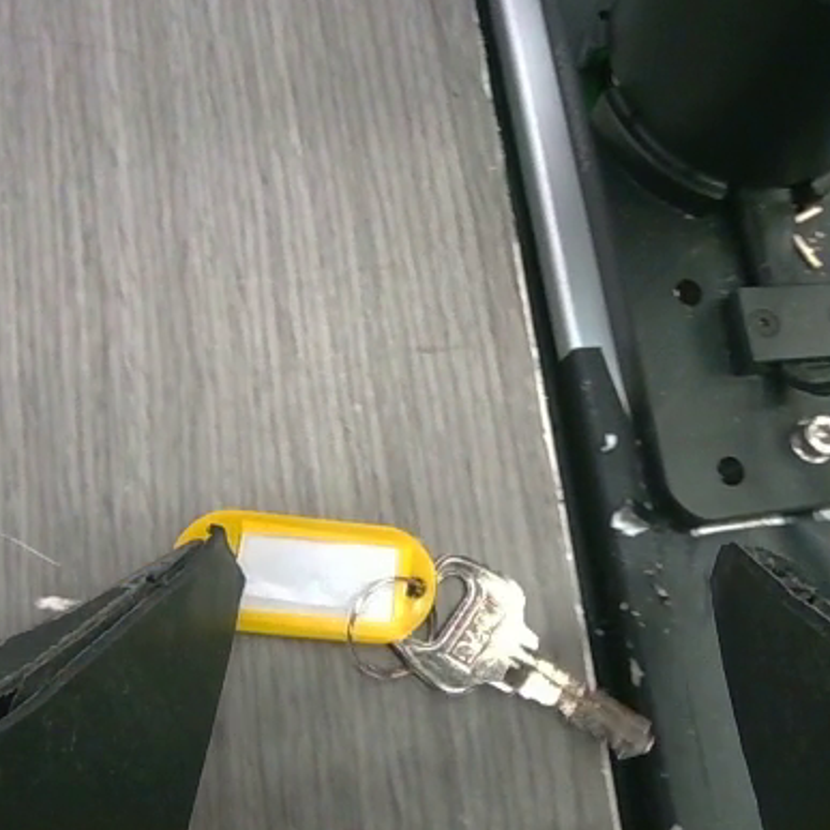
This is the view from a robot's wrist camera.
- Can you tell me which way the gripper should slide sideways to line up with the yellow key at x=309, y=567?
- left
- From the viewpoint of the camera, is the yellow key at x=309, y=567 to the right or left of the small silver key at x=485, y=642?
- left
